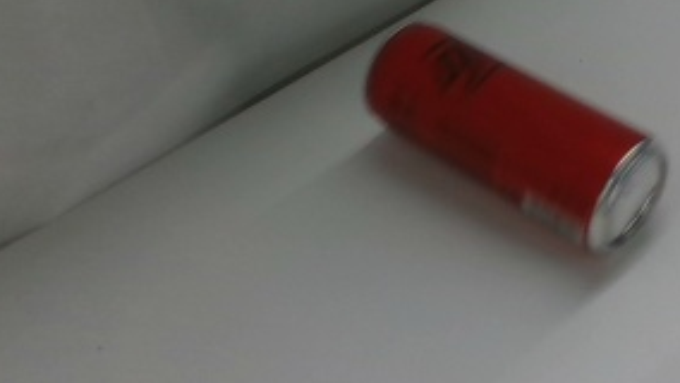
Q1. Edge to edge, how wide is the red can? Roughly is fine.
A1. 0.05 m.

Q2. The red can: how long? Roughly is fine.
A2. 0.14 m.

